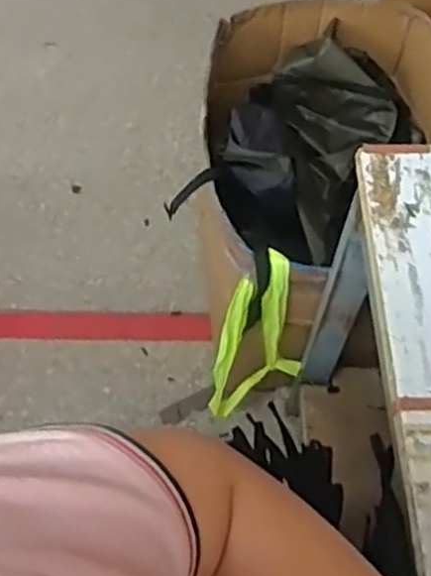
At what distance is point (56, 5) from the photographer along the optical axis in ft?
5.681

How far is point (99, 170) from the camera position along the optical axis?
155.8cm

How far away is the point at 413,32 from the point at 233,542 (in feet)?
3.410

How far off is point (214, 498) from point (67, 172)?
128.7cm

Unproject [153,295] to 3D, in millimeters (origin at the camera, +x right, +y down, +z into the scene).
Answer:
(-128, 12, 1441)

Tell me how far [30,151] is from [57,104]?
0.475 feet

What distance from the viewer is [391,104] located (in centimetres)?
119.5

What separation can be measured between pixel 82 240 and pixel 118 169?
189mm

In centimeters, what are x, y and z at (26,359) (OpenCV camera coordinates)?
(-36.5, 13.3, 137.7)

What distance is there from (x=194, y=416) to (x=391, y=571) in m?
0.683

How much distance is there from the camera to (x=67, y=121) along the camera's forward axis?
161.9 centimetres

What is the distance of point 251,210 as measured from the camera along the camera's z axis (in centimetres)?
114.6

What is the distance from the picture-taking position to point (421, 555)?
21.93 inches

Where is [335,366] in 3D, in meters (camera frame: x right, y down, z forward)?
(0.188, 0.119, 1.149)

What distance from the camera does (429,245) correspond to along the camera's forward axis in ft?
2.186

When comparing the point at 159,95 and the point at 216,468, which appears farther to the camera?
the point at 159,95

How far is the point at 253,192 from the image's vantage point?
3.713 feet

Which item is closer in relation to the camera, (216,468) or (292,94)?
(216,468)

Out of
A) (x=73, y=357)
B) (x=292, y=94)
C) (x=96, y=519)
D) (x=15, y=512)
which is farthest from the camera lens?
(x=73, y=357)

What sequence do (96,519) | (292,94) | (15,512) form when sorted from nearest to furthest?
(15,512) → (96,519) → (292,94)

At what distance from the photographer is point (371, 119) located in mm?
1212

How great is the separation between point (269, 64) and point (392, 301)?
0.719 m

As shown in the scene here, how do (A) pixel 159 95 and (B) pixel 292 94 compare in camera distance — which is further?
(A) pixel 159 95
